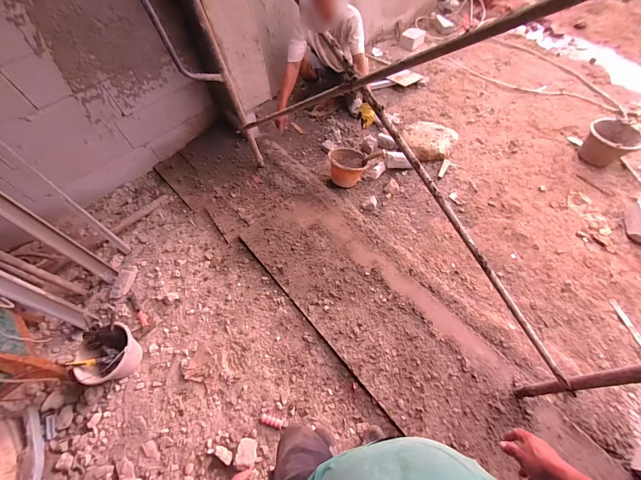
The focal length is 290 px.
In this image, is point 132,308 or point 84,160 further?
point 84,160

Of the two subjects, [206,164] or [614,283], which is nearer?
[614,283]

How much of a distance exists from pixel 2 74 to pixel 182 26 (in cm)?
75.8

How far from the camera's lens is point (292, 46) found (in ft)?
5.714

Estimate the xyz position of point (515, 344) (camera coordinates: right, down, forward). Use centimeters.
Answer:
(81.7, 43.7, 122.1)

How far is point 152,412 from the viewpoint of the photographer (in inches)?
48.35

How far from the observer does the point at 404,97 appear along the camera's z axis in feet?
7.089

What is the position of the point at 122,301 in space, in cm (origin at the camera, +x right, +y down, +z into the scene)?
(-98.8, 30.5, 145.5)

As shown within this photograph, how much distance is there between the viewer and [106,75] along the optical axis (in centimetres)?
142.2

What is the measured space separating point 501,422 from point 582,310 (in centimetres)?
66.4

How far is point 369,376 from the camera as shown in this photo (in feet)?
3.962

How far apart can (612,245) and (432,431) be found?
1.280 m

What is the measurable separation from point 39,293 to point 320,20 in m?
1.913

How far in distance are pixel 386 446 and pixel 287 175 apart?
1598 mm

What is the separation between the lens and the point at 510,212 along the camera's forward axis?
1.593 meters

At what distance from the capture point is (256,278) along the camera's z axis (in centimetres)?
148.8

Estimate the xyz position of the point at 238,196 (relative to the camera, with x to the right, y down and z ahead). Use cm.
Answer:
(-49.4, -26.4, 175.0)

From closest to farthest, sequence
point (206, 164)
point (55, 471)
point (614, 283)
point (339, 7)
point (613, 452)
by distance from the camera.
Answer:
point (613, 452), point (55, 471), point (614, 283), point (339, 7), point (206, 164)

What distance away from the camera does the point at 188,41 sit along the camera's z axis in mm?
1489

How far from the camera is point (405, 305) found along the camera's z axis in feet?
4.347

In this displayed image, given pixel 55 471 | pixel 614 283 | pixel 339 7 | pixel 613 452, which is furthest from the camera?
pixel 339 7

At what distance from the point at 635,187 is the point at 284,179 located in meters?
1.986
